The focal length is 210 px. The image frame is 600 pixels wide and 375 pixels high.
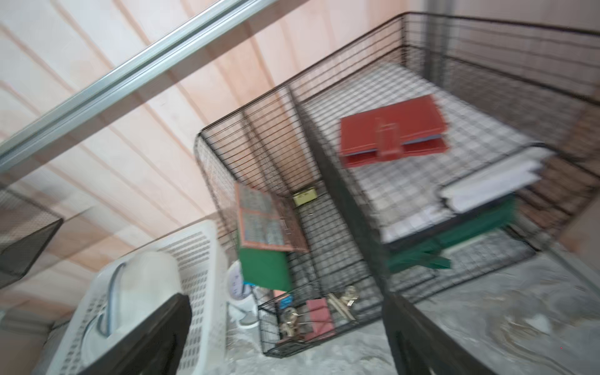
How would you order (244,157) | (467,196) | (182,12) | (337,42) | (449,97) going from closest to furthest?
1. (467,196)
2. (449,97)
3. (182,12)
4. (337,42)
5. (244,157)

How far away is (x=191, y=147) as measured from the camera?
1.388 ft

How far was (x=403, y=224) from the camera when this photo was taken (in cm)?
20.7

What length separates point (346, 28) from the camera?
1.117ft

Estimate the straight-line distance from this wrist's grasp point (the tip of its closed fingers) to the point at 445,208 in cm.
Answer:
18.9

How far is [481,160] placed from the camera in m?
0.20

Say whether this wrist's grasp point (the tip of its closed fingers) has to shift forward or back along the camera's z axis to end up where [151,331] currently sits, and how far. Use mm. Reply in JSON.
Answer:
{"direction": "back", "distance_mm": 24}

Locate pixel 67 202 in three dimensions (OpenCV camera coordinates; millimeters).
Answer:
(-462, 35, 438)

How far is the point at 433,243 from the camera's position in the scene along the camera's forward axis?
237 millimetres

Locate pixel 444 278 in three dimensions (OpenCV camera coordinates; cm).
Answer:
(24.0, 13.3, 32.0)

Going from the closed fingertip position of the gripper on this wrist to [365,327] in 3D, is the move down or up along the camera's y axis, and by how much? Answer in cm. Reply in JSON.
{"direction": "down", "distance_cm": 15.4}

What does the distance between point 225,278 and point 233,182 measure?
19.0 cm

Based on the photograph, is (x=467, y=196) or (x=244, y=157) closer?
(x=467, y=196)

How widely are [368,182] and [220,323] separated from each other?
0.33 metres

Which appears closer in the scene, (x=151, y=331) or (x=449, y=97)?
(x=151, y=331)

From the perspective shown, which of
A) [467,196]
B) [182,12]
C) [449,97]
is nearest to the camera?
[467,196]

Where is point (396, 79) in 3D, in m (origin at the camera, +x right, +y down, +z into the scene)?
(0.172, -0.156, 0.331)

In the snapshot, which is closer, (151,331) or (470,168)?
(151,331)

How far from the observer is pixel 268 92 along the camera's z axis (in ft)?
1.22

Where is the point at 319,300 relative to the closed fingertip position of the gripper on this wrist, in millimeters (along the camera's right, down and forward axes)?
(53, 132, 261)

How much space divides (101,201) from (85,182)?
4.9cm

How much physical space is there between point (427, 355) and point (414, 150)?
0.17m

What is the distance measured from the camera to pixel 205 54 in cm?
33.5

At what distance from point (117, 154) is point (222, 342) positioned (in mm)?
379

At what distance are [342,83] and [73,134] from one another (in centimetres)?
48.4

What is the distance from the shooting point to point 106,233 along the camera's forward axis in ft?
1.66

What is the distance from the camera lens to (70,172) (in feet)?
1.32
